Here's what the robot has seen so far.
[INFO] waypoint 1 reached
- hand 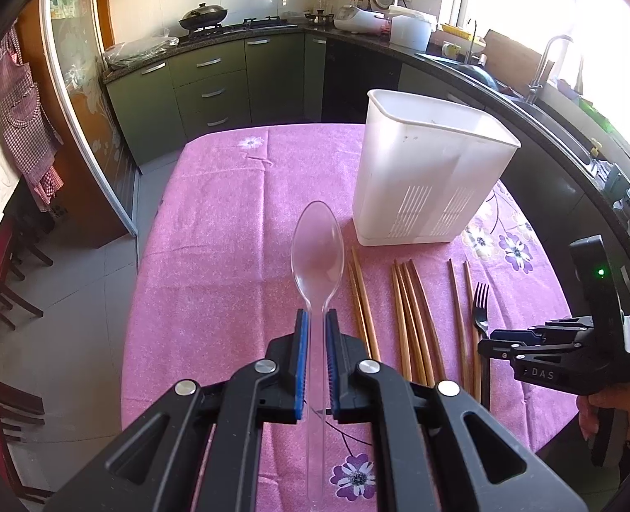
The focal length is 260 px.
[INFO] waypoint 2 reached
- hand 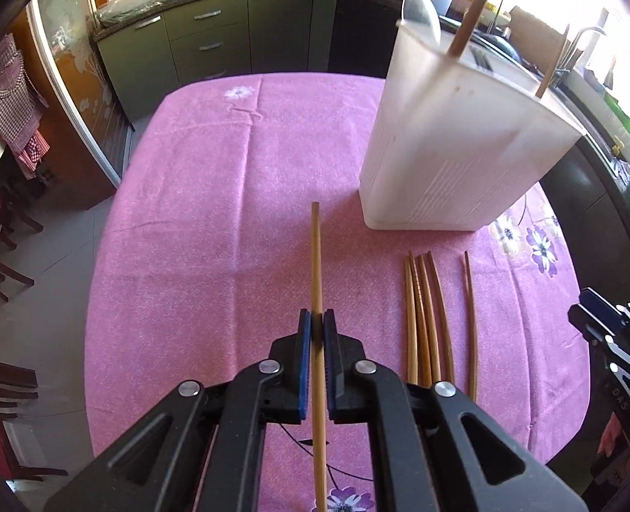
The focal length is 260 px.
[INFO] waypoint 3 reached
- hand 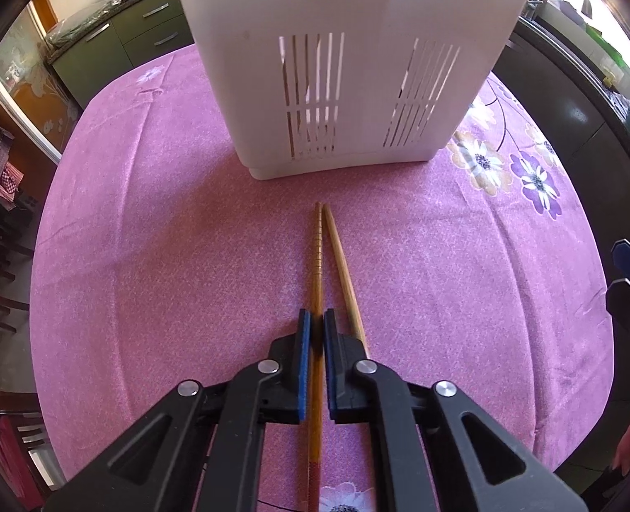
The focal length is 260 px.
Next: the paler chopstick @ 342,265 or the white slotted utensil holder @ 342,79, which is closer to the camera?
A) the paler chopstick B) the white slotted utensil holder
B)
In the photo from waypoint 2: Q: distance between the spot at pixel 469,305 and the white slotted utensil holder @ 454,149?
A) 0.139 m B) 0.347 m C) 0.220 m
A)
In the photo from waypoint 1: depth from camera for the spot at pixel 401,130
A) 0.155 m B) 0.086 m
A)
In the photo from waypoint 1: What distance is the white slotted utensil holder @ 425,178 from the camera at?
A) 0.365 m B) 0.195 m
B)
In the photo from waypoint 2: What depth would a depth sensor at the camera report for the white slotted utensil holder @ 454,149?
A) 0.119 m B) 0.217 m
A)
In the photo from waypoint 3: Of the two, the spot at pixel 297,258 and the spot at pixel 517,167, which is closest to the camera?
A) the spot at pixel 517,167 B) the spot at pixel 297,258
B)
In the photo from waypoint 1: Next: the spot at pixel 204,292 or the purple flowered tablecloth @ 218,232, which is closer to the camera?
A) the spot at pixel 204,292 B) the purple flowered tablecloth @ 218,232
A)
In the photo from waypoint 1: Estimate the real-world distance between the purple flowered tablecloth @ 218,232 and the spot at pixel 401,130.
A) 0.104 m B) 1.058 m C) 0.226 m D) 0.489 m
C)
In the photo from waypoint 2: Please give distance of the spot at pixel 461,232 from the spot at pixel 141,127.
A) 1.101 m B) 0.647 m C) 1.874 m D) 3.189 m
C)
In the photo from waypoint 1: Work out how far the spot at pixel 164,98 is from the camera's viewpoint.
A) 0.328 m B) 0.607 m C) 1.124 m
C)
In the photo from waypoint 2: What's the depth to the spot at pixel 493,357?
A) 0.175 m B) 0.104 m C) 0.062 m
A)
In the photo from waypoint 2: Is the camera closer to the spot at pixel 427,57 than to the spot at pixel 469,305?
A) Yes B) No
A)
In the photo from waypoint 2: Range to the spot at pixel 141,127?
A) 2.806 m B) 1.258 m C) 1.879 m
B)
